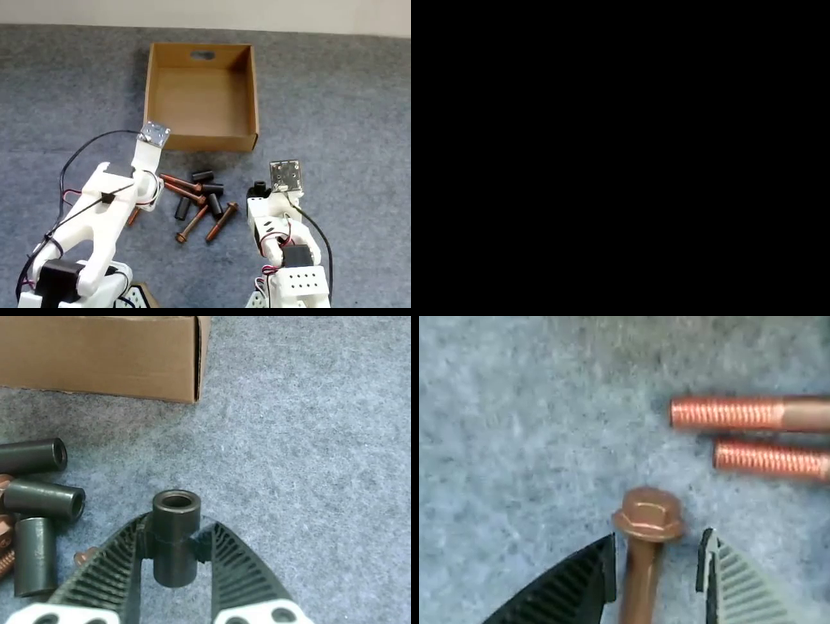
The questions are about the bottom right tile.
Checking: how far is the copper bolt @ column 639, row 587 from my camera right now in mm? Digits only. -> 117
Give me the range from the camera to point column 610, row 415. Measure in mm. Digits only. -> 117
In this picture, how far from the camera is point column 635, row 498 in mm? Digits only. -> 115
